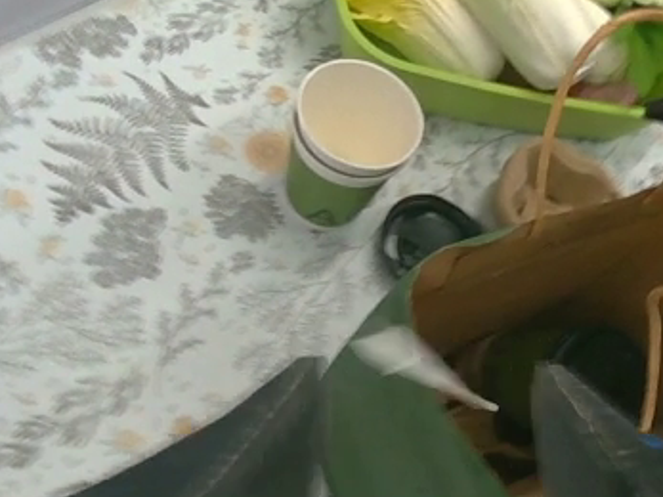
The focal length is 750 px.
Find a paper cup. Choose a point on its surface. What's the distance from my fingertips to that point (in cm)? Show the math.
Where the fingertips would meet: at (429, 378), depth ≈ 14.9 cm
Paper cup: at (360, 113), depth ≈ 51.7 cm
Forward = object depth - fingertip depth = 51.7 - 14.9 = 36.8 cm
Right of the fingertips ≈ -5.1 cm
Down from the fingertips ≈ -13.8 cm
Straight-line distance = √(forward² + right² + down²) = √(36.8² + (-5.1)² + (-13.8)²) = 39.6 cm
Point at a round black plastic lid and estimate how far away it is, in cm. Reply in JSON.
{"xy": [423, 224], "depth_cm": 64.1}
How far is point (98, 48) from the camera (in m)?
0.60
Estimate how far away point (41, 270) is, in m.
0.53
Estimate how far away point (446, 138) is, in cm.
69.0
